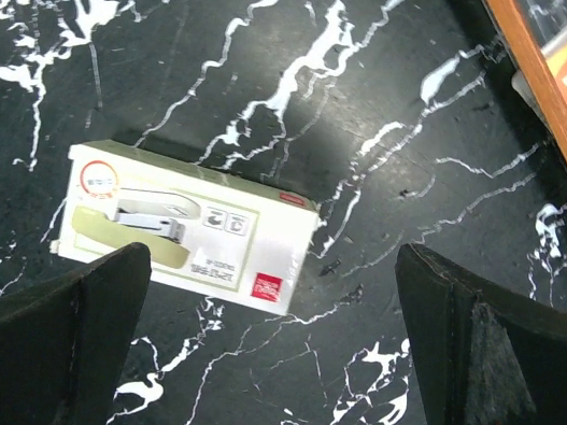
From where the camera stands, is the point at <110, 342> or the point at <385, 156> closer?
the point at <110, 342>
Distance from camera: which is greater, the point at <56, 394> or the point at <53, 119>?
the point at <53, 119>
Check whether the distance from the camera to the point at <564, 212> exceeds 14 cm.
yes
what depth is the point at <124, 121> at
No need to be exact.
about 22 cm
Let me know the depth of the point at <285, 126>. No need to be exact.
about 22 cm
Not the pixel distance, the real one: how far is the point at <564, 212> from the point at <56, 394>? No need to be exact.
about 25 cm
